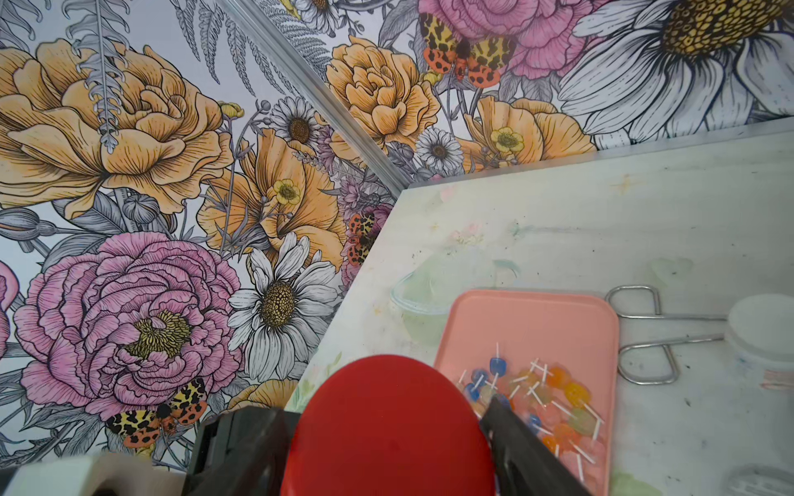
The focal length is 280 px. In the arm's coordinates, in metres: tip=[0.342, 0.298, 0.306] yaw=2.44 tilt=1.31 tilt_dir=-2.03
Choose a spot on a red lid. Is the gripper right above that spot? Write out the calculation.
Red lid: pixel (387, 435)
Spot straight below the gripper: (391, 417)
Error right in the image ≈ 0.007 m
Error up in the image ≈ -0.007 m
Image right, in the arm's axes = (cos(yaw), sin(yaw)) = (cos(2.44), sin(2.44)) = (-0.764, 0.645)
Image up, in the arm's axes = (-sin(yaw), cos(yaw)) = (-0.645, -0.764)
Move = error right * image right + error up * image up = 0.007 * (-0.764, 0.645) + (-0.007) * (-0.645, -0.764) = (-0.001, 0.010) m
New position = tip + move = (0.342, 0.298) + (-0.001, 0.010) = (0.341, 0.308) m
Length of the move = sqrt((-0.001)^2 + 0.010^2) = 0.010 m
Lined up (within 0.02 m)? 0.010 < 0.02, so yes
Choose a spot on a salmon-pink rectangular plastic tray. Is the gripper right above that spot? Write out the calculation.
Salmon-pink rectangular plastic tray: pixel (563, 329)
Spot straight below the gripper: (391, 417)
Error right in the image ≈ 0.027 m
Error up in the image ≈ 0.152 m
Image right, in the arm's axes = (cos(yaw), sin(yaw)) = (cos(2.44), sin(2.44)) = (-0.764, 0.645)
Image up, in the arm's axes = (-sin(yaw), cos(yaw)) = (-0.645, -0.764)
Move = error right * image right + error up * image up = 0.027 * (-0.764, 0.645) + 0.152 * (-0.645, -0.764) = (-0.119, -0.099) m
New position = tip + move = (0.342, 0.298) + (-0.119, -0.099) = (0.223, 0.199) m
Length of the move = sqrt((-0.119)^2 + (-0.099)^2) = 0.155 m
Lined up (within 0.02 m)? 0.155 >= 0.02, so no
